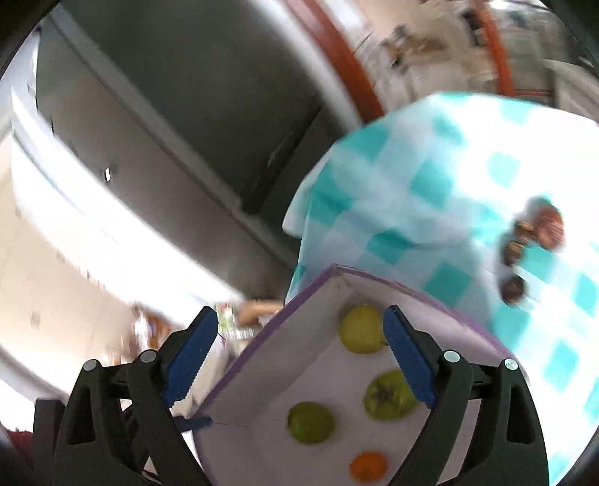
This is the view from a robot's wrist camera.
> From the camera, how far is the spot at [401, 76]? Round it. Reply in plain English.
The spot at [401, 76] lies at roughly 260 cm from the camera.
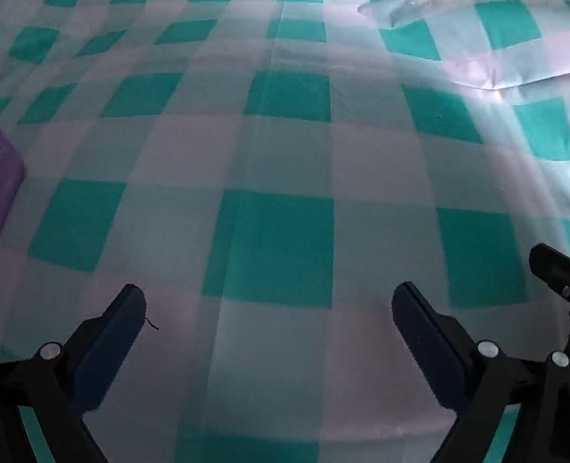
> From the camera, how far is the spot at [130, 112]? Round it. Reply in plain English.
The spot at [130, 112] lies at roughly 18 cm from the camera.
